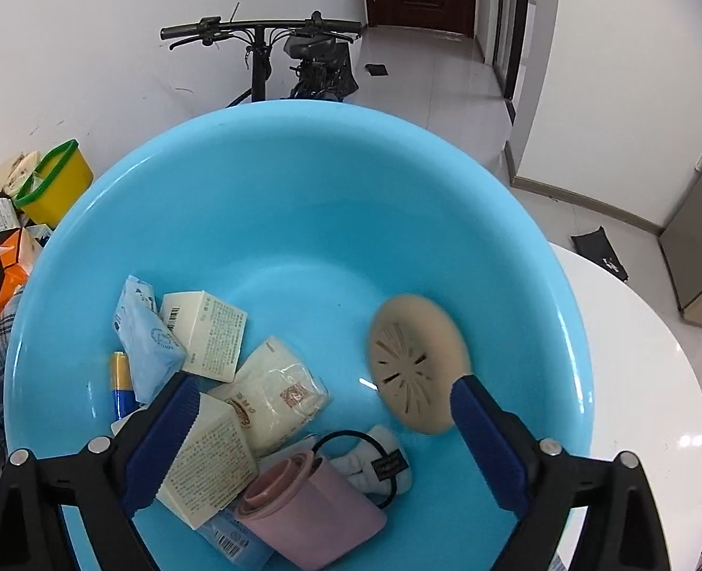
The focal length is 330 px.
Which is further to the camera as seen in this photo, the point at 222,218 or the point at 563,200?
the point at 563,200

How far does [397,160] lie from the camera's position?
0.143 metres

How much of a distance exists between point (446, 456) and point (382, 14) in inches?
162.82

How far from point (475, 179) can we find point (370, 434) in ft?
0.507

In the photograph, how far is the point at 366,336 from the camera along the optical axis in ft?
0.725

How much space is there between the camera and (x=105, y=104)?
0.610 m

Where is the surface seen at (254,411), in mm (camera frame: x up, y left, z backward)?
(-80, 59, -188)

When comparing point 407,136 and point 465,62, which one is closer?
point 407,136

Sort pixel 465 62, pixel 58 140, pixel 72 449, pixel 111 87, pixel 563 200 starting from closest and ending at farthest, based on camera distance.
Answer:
pixel 72 449 → pixel 58 140 → pixel 111 87 → pixel 563 200 → pixel 465 62

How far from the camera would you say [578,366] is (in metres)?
0.092

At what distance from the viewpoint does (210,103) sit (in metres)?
1.060

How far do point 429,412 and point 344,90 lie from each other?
2026 mm

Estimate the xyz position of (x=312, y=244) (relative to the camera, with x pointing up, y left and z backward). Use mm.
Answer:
(28, 27, -221)

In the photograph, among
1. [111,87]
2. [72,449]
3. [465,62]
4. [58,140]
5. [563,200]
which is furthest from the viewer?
[465,62]

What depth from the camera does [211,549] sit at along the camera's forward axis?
14.5cm

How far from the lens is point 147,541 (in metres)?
0.123

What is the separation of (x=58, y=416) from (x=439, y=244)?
25.2 cm

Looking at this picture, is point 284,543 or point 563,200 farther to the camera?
point 563,200

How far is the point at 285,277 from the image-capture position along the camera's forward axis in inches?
9.37

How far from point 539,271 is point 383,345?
0.353 feet

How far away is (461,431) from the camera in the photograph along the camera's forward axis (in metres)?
0.099

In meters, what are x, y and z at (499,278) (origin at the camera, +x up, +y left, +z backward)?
(0.003, -0.061, -0.123)

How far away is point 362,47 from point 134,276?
3220mm
